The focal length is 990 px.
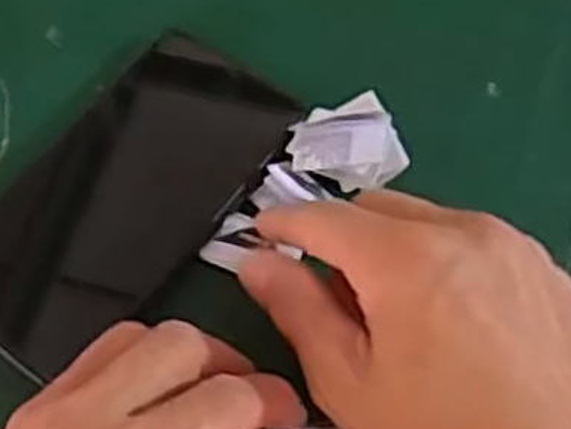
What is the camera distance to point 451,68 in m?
0.45

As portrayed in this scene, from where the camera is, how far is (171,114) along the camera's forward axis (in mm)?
408

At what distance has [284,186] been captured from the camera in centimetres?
39.2

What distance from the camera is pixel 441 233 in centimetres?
31.4

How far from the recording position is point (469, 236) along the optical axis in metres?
0.32

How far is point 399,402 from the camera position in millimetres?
302

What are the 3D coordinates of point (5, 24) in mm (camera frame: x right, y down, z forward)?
(-126, -85, 435)

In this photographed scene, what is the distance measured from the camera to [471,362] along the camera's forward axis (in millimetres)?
298

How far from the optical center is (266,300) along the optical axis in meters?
0.35

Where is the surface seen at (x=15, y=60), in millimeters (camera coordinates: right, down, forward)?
(-118, -68, 425)

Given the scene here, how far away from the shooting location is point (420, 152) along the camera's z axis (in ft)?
1.40
